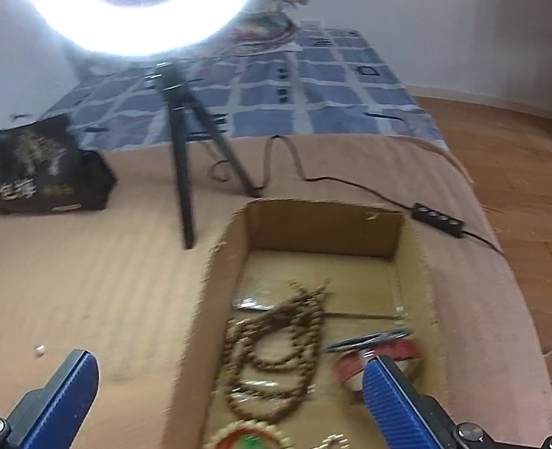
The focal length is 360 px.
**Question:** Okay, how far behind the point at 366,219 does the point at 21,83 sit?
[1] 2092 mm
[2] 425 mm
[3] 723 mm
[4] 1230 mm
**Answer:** [2]

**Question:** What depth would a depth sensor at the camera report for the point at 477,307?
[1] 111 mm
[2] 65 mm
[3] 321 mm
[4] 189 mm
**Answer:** [3]

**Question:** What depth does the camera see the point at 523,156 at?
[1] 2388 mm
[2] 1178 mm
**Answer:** [2]

